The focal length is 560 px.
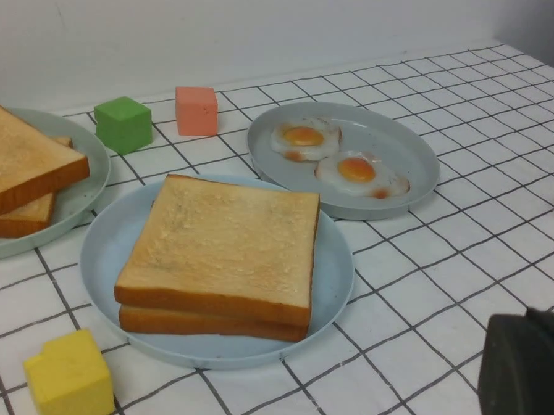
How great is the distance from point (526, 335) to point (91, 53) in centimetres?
52.1

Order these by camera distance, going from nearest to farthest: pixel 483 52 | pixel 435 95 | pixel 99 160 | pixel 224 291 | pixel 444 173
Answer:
pixel 224 291, pixel 99 160, pixel 444 173, pixel 435 95, pixel 483 52

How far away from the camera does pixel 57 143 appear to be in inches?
16.53

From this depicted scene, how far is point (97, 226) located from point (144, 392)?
0.433ft

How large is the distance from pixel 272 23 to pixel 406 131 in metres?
0.198

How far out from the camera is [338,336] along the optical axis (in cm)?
36.2

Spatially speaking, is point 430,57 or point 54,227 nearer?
point 54,227

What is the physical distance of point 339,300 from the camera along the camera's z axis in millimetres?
378

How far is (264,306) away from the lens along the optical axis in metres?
0.326

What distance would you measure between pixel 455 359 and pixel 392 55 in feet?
1.749

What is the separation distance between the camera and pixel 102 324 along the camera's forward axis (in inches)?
13.45

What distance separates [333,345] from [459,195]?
0.250 m

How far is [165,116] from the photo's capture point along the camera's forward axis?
0.570 metres

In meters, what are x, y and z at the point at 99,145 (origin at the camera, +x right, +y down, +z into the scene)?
(-0.146, -0.051, 0.471)

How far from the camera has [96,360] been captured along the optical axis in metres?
0.283

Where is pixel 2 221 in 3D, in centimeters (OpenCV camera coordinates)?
(-18.0, 0.9, 37.8)

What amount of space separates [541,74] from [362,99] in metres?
0.382

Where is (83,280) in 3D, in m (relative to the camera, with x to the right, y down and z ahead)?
(-0.117, 0.045, 0.344)

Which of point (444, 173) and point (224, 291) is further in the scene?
point (444, 173)

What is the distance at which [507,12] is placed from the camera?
0.882 metres

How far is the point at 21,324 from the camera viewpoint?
1.099ft

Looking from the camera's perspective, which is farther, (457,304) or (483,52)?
(483,52)

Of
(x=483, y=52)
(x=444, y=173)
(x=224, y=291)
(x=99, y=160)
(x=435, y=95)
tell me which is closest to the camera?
(x=224, y=291)
